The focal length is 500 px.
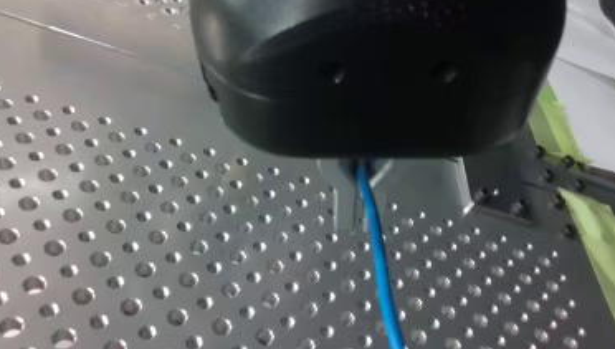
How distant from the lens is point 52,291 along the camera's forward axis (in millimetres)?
214

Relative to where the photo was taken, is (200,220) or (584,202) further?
(584,202)

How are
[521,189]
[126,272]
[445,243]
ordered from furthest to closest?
[521,189] > [445,243] > [126,272]

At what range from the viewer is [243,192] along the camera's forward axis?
288 mm

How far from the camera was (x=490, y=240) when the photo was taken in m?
0.328

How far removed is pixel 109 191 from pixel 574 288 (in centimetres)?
28.8

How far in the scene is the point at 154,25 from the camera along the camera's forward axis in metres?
0.375

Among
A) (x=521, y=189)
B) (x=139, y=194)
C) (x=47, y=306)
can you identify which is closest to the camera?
(x=47, y=306)

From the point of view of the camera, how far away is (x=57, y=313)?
20.8 centimetres

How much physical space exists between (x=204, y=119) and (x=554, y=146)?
0.312 metres

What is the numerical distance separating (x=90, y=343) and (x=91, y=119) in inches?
5.33

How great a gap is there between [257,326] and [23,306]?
3.80 inches

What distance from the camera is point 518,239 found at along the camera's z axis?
1.108ft

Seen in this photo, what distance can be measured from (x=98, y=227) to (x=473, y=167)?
0.856ft

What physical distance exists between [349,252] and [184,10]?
243 millimetres

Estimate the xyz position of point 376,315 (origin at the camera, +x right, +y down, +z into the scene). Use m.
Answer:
(0.036, 0.073, 0.257)

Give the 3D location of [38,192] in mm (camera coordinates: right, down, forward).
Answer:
(-129, 9, 246)

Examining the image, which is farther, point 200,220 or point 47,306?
point 200,220

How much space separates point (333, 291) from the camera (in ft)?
0.848

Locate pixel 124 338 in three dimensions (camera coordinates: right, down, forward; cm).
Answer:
(-7.6, 6.8, 20.9)

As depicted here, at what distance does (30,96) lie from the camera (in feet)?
0.948

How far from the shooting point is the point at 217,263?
9.81 inches

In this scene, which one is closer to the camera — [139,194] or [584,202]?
[139,194]
